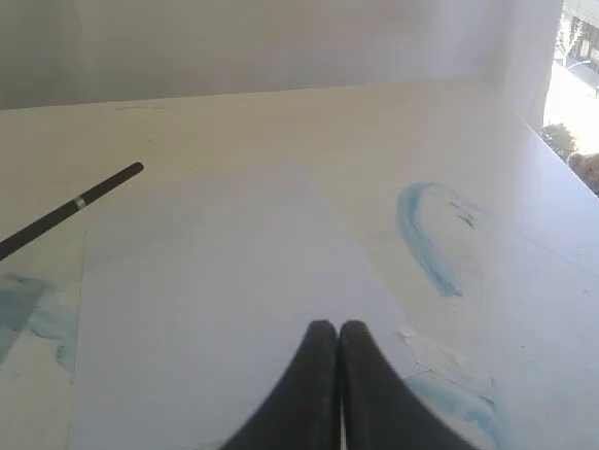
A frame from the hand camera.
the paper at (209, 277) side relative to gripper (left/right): Left.
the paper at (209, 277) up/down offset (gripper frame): Down by 10 cm.
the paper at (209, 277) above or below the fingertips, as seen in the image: Above.
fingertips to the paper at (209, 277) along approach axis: 24 cm.
